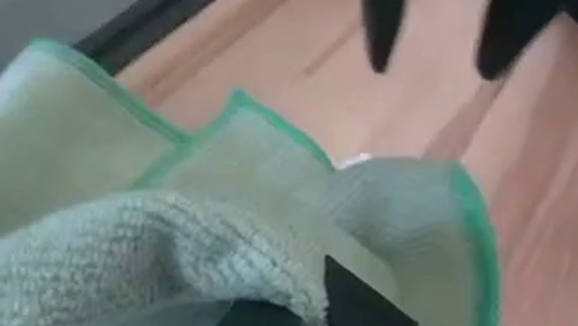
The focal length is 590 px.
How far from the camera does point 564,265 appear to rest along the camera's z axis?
0.989ft

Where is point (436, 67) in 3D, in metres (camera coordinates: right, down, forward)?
(0.080, -0.052, 0.333)

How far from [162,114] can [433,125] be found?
0.143m

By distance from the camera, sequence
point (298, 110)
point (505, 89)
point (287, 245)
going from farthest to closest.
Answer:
1. point (505, 89)
2. point (298, 110)
3. point (287, 245)

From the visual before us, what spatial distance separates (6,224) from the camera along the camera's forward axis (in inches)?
7.33

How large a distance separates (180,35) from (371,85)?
101 mm

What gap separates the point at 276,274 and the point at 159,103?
6.78 inches

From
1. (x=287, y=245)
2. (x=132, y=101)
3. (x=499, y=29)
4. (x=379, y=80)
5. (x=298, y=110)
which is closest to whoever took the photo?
(x=287, y=245)

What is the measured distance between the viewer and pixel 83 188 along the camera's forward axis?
0.204 m

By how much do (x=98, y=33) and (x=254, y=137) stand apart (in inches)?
3.33

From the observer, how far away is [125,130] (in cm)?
22.1

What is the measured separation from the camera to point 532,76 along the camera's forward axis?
0.365 meters

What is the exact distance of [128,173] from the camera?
0.705 ft

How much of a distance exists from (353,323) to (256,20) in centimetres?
23.5

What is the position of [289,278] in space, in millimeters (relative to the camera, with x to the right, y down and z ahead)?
(0, 18, 90)

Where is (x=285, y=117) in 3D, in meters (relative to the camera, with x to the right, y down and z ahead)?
(-0.002, -0.021, 0.271)

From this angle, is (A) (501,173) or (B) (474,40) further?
(B) (474,40)

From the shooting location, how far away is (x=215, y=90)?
0.859ft

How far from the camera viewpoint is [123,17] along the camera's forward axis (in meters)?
0.260

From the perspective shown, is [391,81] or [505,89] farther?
[505,89]

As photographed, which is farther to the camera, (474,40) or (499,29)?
(474,40)

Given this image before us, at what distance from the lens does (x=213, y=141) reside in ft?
0.761

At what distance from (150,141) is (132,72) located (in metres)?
0.040
